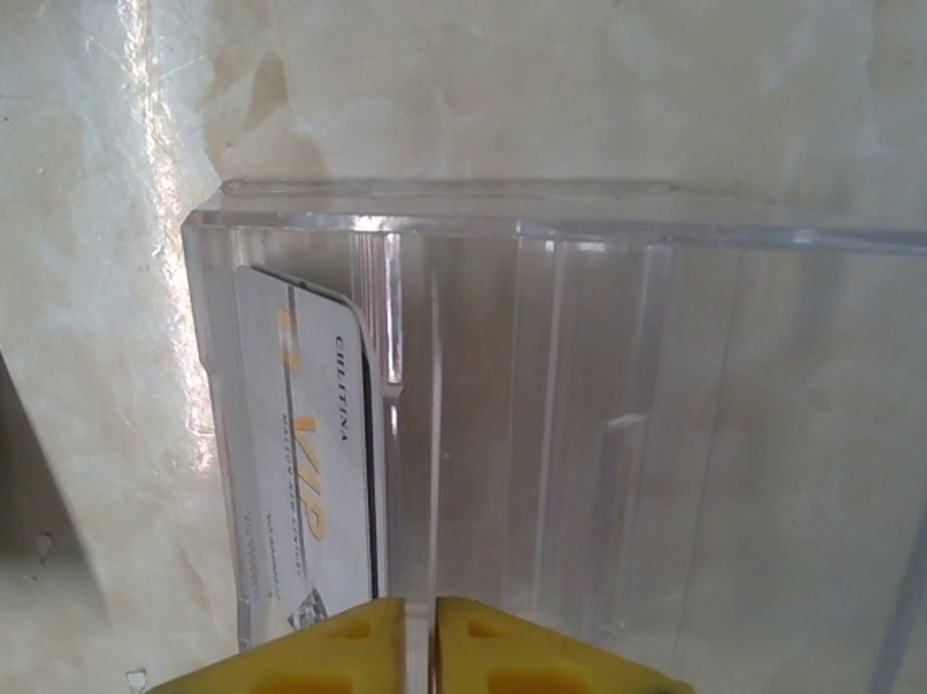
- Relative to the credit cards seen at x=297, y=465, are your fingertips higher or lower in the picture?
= lower
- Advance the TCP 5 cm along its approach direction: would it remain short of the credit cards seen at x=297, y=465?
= no
